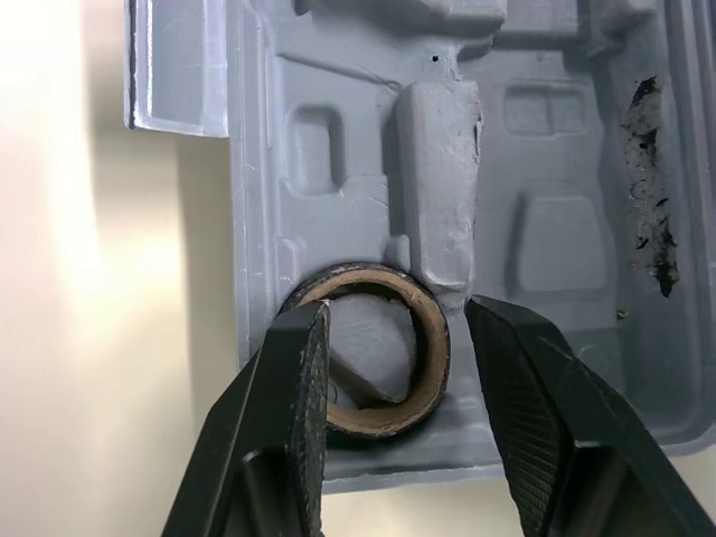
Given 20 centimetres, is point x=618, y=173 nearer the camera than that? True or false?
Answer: True.
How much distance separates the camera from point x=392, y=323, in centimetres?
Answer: 10.9 centimetres.
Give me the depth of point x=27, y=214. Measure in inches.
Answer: 4.6 inches.
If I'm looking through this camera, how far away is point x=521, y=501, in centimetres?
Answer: 7.3 centimetres.
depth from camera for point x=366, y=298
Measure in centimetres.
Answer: 10.9 centimetres.
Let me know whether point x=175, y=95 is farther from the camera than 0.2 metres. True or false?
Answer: False.
